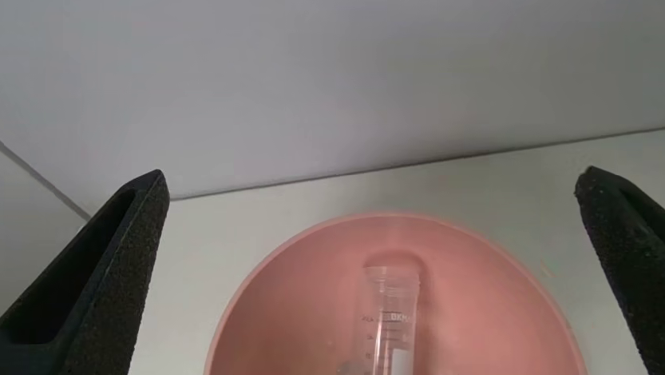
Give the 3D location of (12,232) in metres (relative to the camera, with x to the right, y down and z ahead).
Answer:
(-0.213, 0.030, 0.339)

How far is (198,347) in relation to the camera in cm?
29.2

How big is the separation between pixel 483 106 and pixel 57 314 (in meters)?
0.247

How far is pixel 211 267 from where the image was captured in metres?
0.311

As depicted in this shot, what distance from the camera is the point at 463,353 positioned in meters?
0.254

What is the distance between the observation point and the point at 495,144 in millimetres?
320

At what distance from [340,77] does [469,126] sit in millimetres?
92

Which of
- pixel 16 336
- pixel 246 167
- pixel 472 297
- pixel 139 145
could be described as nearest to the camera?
pixel 16 336

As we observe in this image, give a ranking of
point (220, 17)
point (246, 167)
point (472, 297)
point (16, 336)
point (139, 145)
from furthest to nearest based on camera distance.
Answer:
point (246, 167)
point (139, 145)
point (472, 297)
point (220, 17)
point (16, 336)

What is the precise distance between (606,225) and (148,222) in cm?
9.3

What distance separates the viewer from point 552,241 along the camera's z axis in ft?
0.975

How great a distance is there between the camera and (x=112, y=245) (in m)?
0.090

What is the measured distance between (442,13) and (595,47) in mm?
87

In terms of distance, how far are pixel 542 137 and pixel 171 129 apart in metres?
0.219

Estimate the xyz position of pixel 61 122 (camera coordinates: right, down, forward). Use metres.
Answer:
(-0.130, -0.031, 0.247)

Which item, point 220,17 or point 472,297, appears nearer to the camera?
point 220,17

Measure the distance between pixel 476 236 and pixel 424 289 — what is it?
53 mm

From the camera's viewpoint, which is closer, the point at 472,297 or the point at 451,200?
the point at 472,297

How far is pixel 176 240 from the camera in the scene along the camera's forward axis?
0.320 m

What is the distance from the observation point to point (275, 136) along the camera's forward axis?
0.282m

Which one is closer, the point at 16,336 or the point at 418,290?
the point at 16,336

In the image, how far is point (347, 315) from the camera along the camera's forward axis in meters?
0.262

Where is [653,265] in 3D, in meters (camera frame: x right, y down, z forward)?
(0.055, 0.013, 0.087)
